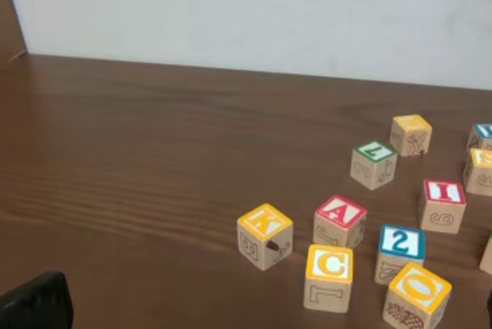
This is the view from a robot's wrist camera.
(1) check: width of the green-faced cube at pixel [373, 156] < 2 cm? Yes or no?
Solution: no
